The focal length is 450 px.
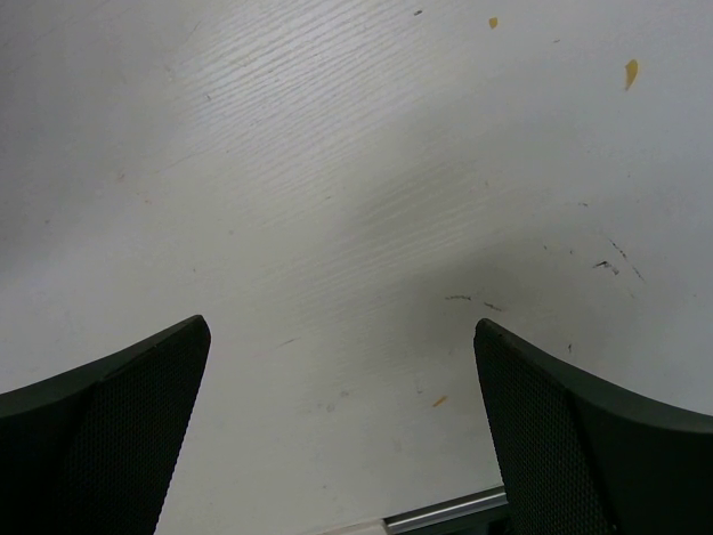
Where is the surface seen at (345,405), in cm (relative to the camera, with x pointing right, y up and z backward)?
(-0.8, -9.5, -30.6)

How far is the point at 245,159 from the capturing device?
0.879 feet

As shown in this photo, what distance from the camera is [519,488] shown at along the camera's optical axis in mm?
106

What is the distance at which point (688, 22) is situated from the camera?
0.220 metres

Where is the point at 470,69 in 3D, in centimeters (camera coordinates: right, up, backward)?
(6.1, 10.6, -23.9)

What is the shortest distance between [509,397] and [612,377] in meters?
0.206

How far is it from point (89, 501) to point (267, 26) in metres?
0.240

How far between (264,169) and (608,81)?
0.194m

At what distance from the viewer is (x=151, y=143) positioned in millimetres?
272

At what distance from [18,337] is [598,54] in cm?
41.7

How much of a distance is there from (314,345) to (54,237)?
0.621 feet

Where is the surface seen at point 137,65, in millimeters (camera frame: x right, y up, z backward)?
(-127, 118, -261)

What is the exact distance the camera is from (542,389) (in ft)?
0.305

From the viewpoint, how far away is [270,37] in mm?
247

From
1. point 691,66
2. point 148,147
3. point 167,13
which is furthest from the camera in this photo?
point 148,147

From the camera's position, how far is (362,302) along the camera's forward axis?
11.17 inches

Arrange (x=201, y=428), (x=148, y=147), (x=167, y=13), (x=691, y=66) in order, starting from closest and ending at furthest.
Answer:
(x=691, y=66)
(x=167, y=13)
(x=148, y=147)
(x=201, y=428)

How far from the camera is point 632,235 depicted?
25.1 cm

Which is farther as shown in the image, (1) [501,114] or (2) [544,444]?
(1) [501,114]

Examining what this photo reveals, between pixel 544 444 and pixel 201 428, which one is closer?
pixel 544 444

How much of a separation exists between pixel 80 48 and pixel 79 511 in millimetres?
274

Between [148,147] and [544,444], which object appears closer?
[544,444]

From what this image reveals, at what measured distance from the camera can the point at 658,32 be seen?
0.731ft
